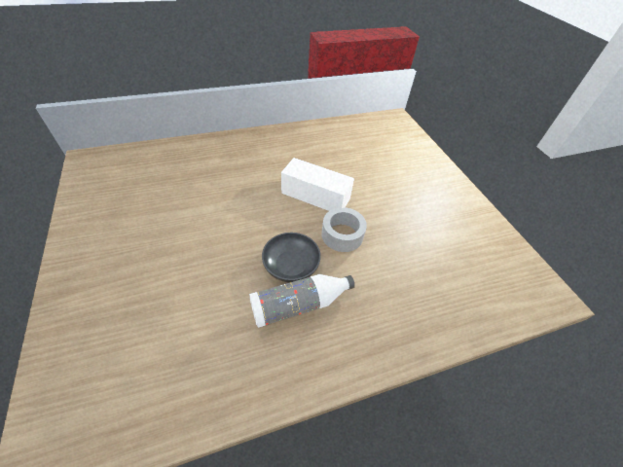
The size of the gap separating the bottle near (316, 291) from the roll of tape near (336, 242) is 9 cm.
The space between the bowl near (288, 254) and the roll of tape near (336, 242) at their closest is 4 cm.
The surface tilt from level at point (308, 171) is 0 deg.
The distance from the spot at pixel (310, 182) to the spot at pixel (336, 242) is 18 cm.
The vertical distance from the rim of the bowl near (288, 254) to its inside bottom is 3 cm.
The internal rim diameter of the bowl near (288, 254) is 13 cm.
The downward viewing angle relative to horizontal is 50 deg.
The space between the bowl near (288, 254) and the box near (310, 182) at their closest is 14 cm.
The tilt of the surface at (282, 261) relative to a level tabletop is 0 deg.
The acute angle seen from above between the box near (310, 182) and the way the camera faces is 69 deg.
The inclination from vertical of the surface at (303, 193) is 0 deg.
